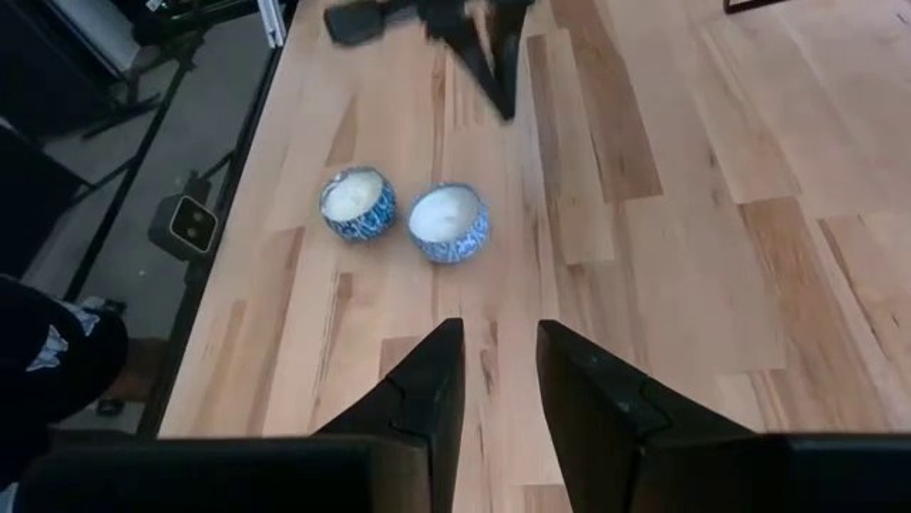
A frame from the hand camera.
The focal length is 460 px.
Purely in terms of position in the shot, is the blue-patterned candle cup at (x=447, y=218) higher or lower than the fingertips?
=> higher
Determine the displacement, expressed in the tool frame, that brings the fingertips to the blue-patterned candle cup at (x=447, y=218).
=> 0.9 in left, 1.6 in down, 9.7 in forward
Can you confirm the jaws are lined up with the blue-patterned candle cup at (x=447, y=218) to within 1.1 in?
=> no
